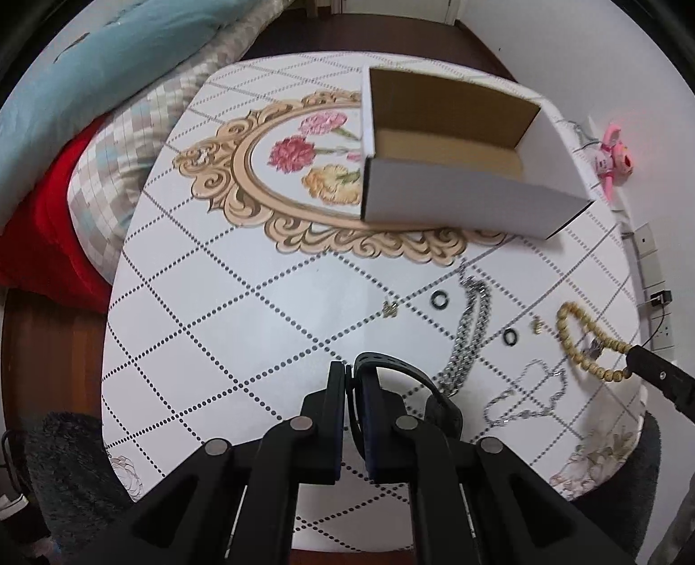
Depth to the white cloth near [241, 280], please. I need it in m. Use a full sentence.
The distance from the camera to the white cloth near [241, 280] is 0.189 m.
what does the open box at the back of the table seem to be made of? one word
cardboard
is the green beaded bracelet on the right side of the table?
there's a beaded bracelet there, but it's yellowish, not green
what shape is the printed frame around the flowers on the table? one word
oval
